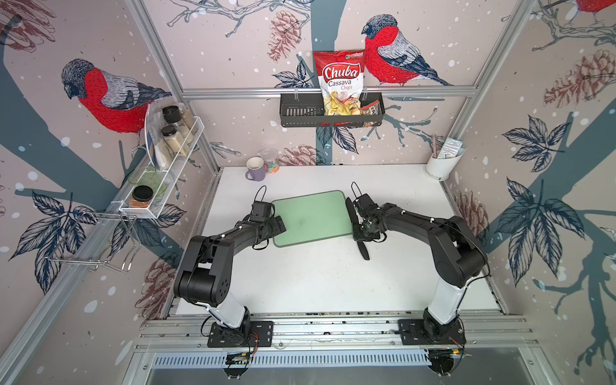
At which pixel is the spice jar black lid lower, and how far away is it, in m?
(172, 137), 0.765 m
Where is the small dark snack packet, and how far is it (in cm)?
(373, 108), 87.0 cm
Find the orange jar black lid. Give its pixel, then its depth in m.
(141, 195), 0.605 m
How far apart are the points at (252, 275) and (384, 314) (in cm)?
50.4
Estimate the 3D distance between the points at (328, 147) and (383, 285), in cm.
69.2
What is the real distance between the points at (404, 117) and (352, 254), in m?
0.674
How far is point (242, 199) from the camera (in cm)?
110.0
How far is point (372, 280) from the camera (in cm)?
86.6
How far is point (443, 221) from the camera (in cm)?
54.3
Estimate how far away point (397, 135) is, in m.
1.170
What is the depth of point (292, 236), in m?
0.960
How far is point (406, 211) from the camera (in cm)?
64.4
